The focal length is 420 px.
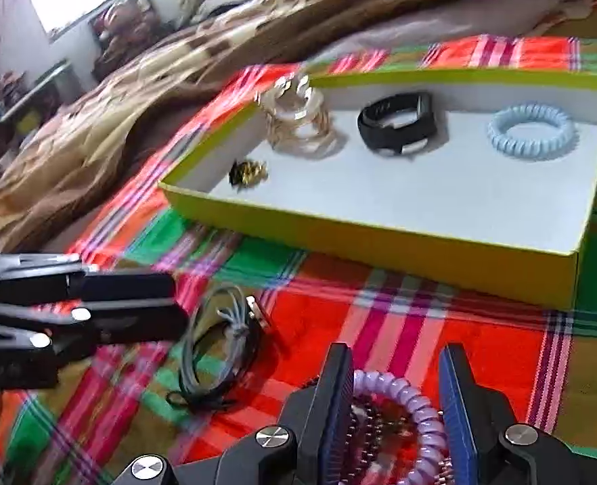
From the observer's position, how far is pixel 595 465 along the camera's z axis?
5.8cm

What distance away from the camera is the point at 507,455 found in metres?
0.066

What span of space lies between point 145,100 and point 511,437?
0.934m

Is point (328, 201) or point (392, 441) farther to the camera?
point (328, 201)

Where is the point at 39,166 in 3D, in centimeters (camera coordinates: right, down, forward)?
(-62.0, -17.6, 83.3)

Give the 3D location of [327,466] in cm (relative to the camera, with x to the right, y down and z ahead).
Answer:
(0.4, 4.4, 7.4)

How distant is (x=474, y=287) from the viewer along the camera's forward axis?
15.8 centimetres

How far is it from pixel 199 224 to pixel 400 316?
177 mm

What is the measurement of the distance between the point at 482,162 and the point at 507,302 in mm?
97

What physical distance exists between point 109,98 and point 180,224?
1.145 meters

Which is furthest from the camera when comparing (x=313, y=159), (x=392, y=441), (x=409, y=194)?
(x=313, y=159)

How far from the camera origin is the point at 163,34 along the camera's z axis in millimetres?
2064

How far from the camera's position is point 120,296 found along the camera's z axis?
213 mm

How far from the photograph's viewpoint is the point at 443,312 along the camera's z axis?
0.163 m

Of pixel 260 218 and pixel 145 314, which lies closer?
pixel 145 314

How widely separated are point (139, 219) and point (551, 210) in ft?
1.029

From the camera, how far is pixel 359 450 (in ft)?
0.436

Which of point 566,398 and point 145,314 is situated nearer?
point 566,398

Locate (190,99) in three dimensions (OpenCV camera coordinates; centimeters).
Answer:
(-17.2, -21.4, 59.7)

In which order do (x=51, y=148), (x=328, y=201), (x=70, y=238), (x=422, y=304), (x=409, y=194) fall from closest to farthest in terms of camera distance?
(x=422, y=304)
(x=409, y=194)
(x=328, y=201)
(x=70, y=238)
(x=51, y=148)

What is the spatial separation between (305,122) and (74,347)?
8.05 inches

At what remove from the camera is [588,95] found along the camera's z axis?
0.632ft

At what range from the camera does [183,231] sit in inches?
11.89
